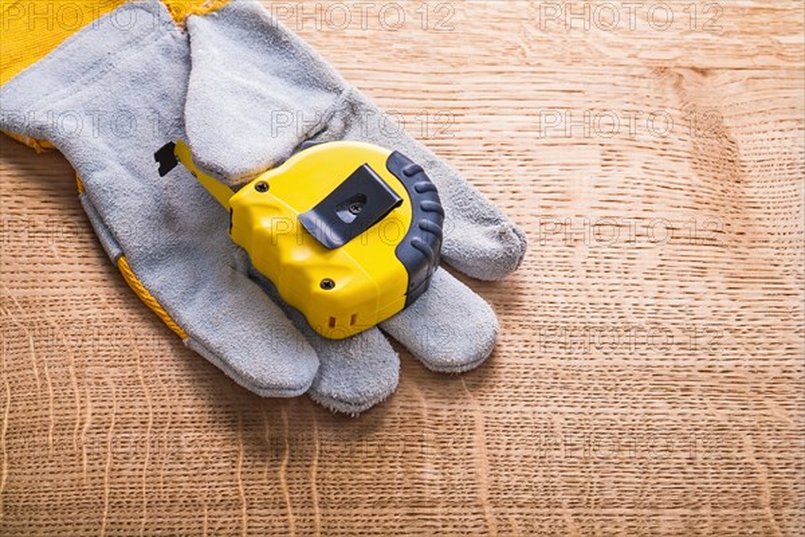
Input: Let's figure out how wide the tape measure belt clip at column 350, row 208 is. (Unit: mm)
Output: About 19 millimetres, judging by the image.
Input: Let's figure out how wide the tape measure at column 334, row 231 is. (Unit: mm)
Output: About 66 millimetres, judging by the image.
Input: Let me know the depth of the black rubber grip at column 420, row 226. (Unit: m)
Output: 0.539 metres from the camera.
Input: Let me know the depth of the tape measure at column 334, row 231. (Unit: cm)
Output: 53.5 centimetres or so.
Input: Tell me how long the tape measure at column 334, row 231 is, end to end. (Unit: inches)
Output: 4.4 inches.
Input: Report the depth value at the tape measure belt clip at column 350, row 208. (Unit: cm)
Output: That's 54.1 centimetres.
